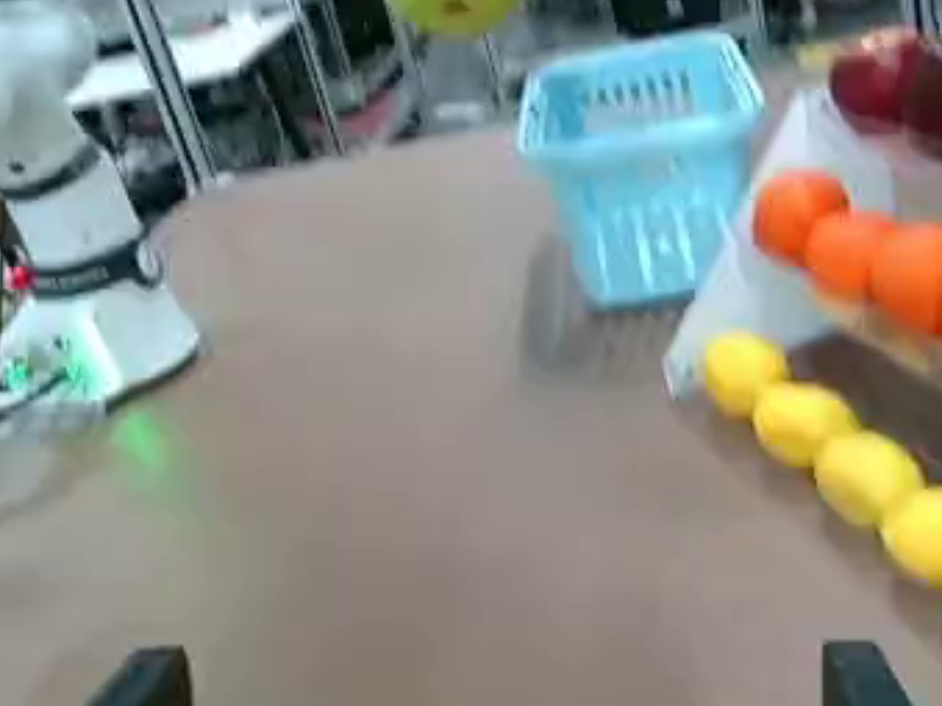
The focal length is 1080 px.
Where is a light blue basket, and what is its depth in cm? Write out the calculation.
Position in the image: (657, 223)
Edge pixels: (554, 194), (748, 145)
Span in the image = √((748 − 554)² + (194 − 145)²) = 200 px
Real span ≈ 18.0 cm
Depth = focal length × real span / span in the image = 1080 × 18.0 / 200 = 97.2 cm
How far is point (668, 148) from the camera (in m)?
0.950
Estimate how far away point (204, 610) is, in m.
0.754
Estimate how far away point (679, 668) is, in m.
0.622
